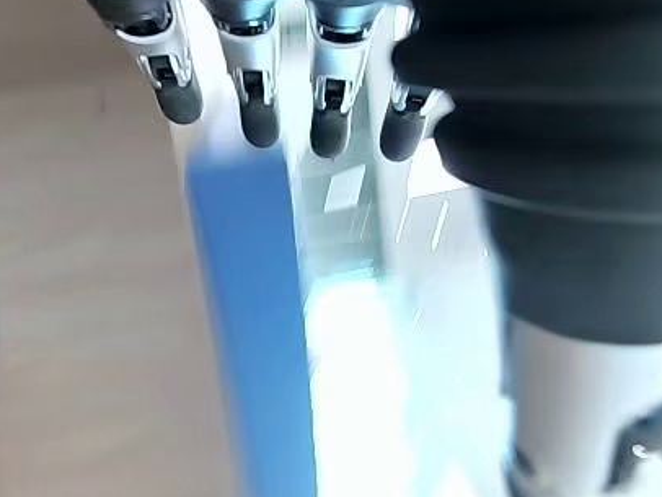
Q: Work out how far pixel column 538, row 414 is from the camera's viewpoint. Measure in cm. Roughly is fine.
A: 11
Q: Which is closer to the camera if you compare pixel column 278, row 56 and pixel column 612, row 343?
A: pixel column 612, row 343
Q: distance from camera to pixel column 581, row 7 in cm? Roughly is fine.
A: 6
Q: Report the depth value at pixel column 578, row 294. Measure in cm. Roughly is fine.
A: 9
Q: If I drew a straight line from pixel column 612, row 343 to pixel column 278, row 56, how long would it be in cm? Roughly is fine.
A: 11
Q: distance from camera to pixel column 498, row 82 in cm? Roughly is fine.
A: 6
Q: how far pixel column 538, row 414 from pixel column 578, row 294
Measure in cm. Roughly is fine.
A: 4
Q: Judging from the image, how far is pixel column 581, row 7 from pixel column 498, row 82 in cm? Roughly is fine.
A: 1
